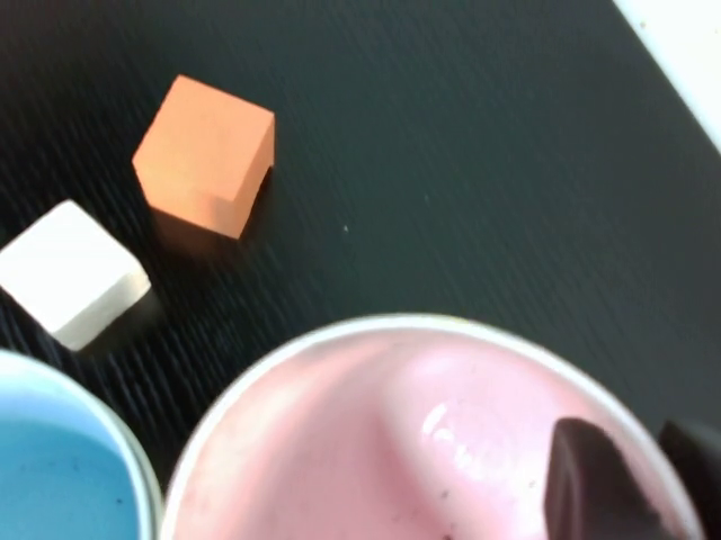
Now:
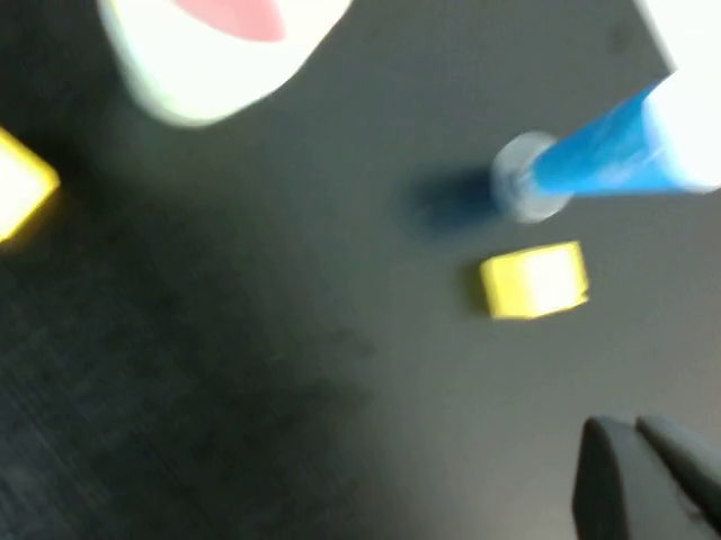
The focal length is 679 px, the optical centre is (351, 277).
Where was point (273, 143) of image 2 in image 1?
out of view
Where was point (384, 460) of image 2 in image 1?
out of view
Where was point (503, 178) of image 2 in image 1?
out of view
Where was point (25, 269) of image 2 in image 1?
out of view
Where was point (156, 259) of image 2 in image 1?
out of view
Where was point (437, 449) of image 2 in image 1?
out of view
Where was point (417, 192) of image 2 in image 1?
out of view
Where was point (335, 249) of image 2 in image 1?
out of view
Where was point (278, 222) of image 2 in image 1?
out of view
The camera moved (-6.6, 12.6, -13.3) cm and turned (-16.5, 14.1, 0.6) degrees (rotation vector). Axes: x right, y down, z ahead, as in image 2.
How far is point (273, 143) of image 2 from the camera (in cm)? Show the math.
In image 1: out of view, so can't triangulate
Depth ≈ 36.2 cm
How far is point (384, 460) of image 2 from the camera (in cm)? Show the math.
In image 1: out of view, so can't triangulate
Depth ≈ 37.6 cm
